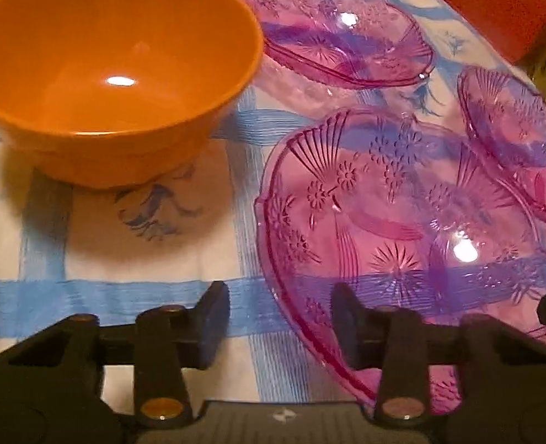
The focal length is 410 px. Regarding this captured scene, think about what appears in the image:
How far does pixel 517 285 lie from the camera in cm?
24.6

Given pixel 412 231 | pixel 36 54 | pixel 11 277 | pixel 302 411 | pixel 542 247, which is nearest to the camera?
pixel 302 411

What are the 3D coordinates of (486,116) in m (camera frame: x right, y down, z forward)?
(0.198, -0.095, 0.337)

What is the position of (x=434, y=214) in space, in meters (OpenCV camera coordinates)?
(0.107, -0.004, 0.260)

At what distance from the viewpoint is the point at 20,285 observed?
0.554ft

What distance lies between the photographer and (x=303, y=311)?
0.551 ft

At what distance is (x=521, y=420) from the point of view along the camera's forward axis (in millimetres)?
52

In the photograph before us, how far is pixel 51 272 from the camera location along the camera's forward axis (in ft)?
0.581

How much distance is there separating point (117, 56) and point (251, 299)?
16.7 centimetres

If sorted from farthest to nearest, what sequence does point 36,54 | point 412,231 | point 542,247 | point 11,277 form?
point 542,247, point 412,231, point 36,54, point 11,277

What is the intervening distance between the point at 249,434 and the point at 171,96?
215mm

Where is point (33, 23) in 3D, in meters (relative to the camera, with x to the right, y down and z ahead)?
(-0.138, -0.109, 0.185)

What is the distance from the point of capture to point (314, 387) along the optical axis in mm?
182

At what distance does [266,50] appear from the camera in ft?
0.931

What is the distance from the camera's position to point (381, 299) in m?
0.216

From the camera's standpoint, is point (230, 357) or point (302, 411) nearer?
point (302, 411)

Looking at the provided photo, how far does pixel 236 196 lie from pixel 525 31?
458 millimetres

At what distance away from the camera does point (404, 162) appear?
0.901 ft

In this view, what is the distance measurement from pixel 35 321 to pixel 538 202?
1.225 ft

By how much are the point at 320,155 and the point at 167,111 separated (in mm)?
95

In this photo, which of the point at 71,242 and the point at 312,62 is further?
the point at 312,62

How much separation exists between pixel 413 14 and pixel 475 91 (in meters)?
0.177

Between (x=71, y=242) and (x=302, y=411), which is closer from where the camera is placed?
(x=302, y=411)
